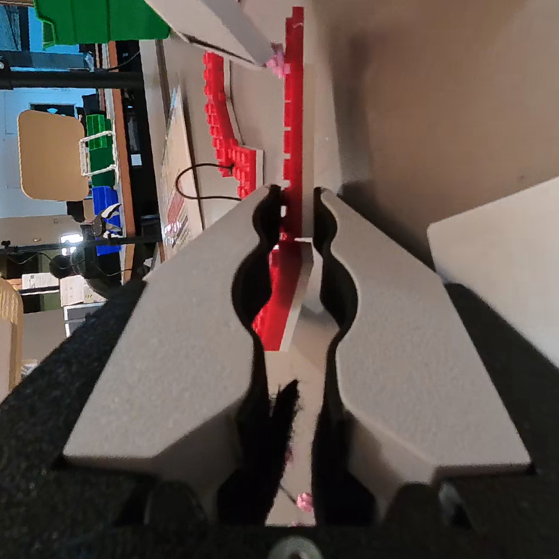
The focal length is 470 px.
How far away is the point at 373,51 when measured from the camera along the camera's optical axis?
0.119m

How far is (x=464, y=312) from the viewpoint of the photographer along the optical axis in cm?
8.8

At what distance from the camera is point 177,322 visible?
3.43 inches

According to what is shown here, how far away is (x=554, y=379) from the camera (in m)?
0.076

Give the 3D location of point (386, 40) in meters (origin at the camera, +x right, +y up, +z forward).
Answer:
(0.027, 0.061, 0.112)

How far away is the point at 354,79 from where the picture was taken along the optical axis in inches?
5.07

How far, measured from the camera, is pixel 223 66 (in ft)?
0.798

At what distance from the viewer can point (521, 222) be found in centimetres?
8.3

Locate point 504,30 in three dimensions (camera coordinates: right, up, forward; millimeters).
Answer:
(41, 45, 80)

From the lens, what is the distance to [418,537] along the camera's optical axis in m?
0.055

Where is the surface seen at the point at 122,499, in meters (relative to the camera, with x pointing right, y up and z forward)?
(-0.020, -0.027, 0.063)

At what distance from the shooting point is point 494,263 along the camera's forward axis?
3.53 inches
